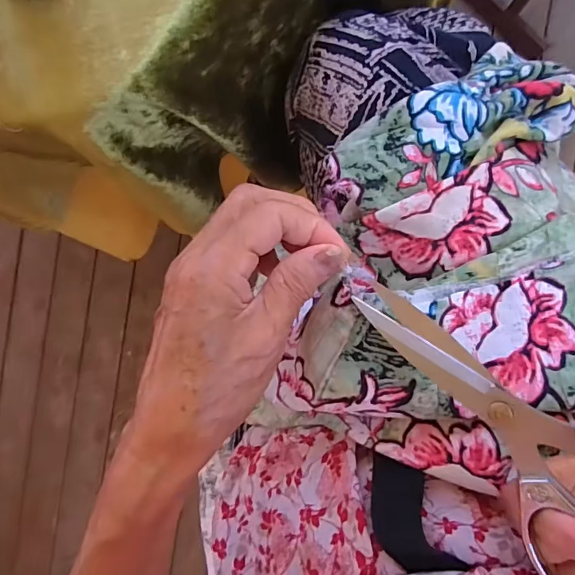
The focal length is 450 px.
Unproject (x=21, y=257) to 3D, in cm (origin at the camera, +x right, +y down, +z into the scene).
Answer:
(-50.2, -6.3, 87.4)

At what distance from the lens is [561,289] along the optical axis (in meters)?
0.248

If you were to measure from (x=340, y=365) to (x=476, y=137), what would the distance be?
5.92 inches

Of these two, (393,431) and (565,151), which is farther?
(565,151)

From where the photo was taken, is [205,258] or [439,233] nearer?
[205,258]

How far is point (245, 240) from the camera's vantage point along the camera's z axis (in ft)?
0.640

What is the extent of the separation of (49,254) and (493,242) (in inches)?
32.99

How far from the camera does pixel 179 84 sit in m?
0.271

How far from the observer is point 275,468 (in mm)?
322

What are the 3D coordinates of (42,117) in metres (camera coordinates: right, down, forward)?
(-0.143, -0.101, 0.264)

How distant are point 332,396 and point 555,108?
0.215 m

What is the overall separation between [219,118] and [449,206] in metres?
0.173

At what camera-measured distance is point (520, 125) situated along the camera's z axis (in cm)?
25.0

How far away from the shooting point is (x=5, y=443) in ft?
2.957

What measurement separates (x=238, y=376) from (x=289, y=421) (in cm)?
14.1

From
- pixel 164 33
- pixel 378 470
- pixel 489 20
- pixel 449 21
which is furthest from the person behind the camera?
pixel 489 20

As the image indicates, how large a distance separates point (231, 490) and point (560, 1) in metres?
0.857

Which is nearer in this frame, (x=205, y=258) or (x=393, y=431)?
(x=205, y=258)

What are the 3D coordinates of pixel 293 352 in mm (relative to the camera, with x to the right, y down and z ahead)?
(5, 39, 284)

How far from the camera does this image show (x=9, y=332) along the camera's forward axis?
892 mm

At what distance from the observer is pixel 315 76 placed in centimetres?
27.8

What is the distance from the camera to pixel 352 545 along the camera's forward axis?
10.46 inches

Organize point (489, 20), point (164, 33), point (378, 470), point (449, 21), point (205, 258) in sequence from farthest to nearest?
1. point (489, 20)
2. point (449, 21)
3. point (378, 470)
4. point (164, 33)
5. point (205, 258)
